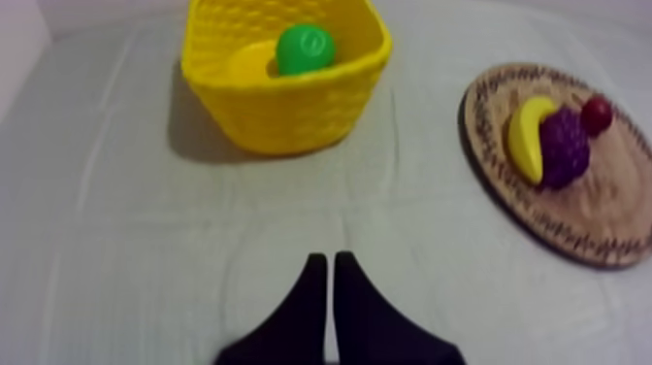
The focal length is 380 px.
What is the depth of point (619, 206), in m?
0.348
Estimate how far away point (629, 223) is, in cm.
33.0
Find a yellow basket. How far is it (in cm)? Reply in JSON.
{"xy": [280, 116], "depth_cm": 31.6}
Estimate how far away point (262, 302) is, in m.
0.294
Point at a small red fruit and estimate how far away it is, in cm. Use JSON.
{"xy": [596, 115], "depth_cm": 39.1}
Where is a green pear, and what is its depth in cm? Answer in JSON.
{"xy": [306, 48], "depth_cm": 39.9}
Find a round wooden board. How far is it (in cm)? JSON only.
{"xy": [602, 214], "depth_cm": 34.2}
